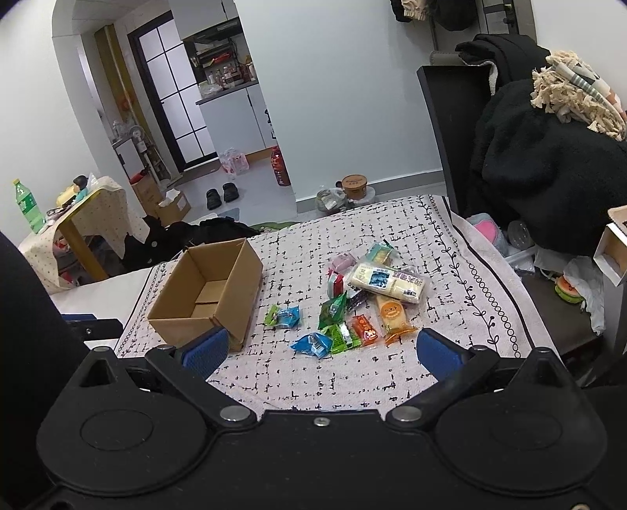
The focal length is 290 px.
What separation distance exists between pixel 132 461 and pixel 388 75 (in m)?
1.598

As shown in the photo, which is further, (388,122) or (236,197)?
(236,197)

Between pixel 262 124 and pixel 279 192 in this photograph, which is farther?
pixel 262 124

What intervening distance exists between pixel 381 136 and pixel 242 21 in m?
0.963

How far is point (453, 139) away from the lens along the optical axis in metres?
0.495

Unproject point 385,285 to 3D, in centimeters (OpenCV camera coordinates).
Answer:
(9.8, 4.1, 44.1)

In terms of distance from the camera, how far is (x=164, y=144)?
9.484 feet

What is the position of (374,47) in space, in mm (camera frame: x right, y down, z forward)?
(263, -1043, 1156)

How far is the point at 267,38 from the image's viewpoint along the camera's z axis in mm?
1119

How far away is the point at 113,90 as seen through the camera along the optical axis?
227.2 centimetres

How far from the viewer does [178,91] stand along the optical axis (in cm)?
257.8

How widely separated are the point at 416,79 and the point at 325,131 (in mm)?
572

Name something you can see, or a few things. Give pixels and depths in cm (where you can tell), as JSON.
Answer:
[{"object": "patterned bedspread", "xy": [314, 385], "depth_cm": 38.5}, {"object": "green bottle", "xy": [28, 206]}, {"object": "blue-green packet", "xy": [283, 316], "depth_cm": 48.2}, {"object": "blue packet", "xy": [312, 344], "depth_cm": 41.9}, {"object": "empty brown cardboard box", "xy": [239, 298], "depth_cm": 48.6}, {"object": "long white packet", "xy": [386, 283], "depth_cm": 44.1}]

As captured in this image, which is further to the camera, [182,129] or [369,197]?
[182,129]

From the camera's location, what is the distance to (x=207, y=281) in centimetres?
63.6

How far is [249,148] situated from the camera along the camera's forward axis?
8.569ft

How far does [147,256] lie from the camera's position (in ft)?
4.967

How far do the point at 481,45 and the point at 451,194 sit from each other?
36.1 cm
